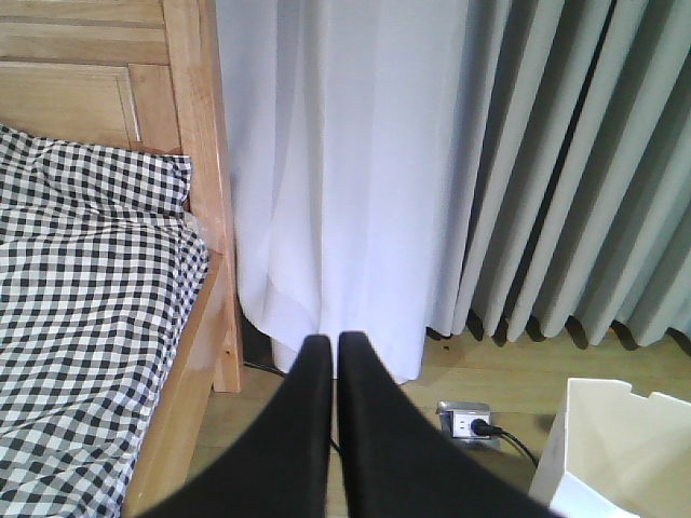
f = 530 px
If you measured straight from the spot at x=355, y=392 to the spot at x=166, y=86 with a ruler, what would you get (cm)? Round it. 85 cm
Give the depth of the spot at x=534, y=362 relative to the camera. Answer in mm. 1395 mm
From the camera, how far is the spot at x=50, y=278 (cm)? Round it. 73 cm
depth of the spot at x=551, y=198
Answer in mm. 1189 mm
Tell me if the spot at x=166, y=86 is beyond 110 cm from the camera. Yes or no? No
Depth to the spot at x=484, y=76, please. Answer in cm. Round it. 101 cm
